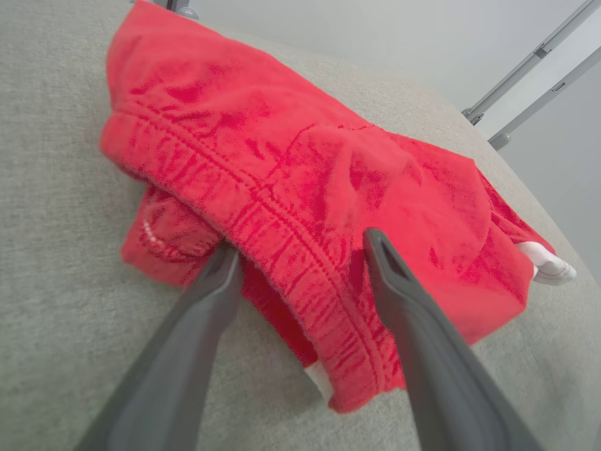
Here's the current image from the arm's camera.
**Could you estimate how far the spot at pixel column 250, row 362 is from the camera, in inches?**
5.0

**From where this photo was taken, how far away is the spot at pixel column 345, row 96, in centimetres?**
30.2

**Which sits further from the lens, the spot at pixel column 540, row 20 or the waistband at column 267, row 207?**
spot at pixel column 540, row 20

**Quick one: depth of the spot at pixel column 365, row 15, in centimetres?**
62.2

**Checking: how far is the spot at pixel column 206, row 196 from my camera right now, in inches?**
3.6

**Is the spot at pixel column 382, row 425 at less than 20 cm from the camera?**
Yes

